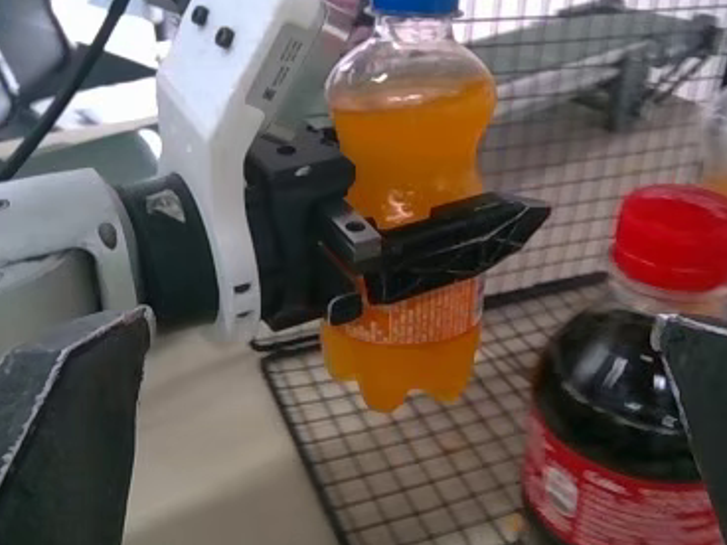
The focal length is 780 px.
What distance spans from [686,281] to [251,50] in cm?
12.2

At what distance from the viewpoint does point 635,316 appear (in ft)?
0.67

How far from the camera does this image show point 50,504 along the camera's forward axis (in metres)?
0.07

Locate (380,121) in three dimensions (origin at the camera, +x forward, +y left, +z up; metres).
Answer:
(0.233, -0.005, 0.045)

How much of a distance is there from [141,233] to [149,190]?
0.01 metres

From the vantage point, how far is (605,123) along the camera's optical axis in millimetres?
646

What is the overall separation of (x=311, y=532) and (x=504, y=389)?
0.12 meters

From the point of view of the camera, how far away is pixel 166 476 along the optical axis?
32.0 cm

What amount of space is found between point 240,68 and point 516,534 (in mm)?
204

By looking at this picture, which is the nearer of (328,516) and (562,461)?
(562,461)

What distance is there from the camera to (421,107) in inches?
9.14

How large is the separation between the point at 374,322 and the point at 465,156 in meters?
0.06

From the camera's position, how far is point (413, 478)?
1.053ft

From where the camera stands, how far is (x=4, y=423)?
0.217 feet

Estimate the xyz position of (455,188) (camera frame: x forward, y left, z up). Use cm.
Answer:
(25.3, -3.0, 2.7)

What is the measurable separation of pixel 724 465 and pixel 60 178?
0.18 m

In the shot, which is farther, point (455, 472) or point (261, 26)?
point (455, 472)

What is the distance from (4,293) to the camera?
190 millimetres

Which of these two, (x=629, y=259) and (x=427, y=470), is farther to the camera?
(x=427, y=470)

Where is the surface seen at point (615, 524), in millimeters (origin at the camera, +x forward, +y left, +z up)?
(210, -67, -67)

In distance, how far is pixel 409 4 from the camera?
234 millimetres
